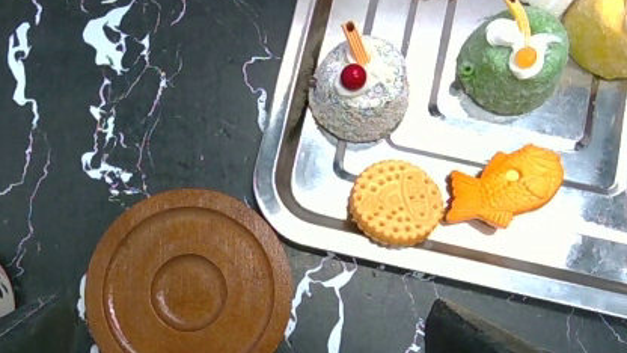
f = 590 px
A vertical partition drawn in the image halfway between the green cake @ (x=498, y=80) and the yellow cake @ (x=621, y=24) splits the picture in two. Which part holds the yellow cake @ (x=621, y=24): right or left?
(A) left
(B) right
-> B
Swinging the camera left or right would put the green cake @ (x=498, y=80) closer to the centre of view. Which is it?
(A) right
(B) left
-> A
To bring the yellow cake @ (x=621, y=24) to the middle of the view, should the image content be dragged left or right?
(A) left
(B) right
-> A
